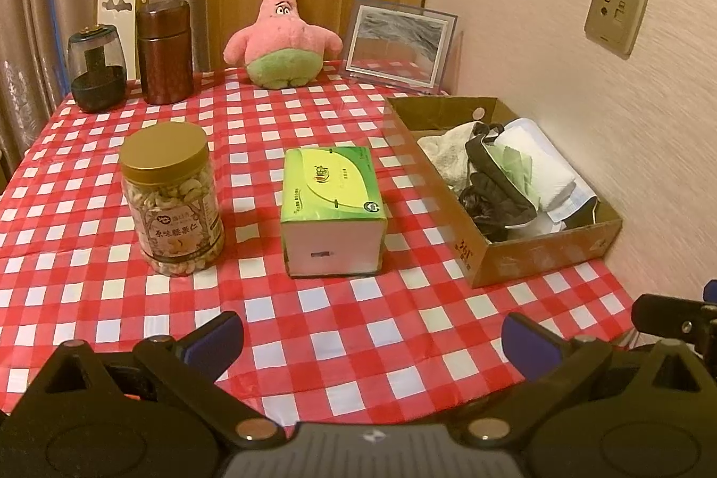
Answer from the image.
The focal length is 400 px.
The cardboard box at <331, 214> and the gold lid at <166, 151> are 16.4 centimeters apart.
To grasp the cardboard box at <331, 214>, the gripper must open about 9.2 centimeters.
Based on the photo, the length of the cardboard box at <331, 214> is estimated at 13.8 centimeters.
The camera sees the gold lid at <166, 151> at a depth of 32.5 centimeters.
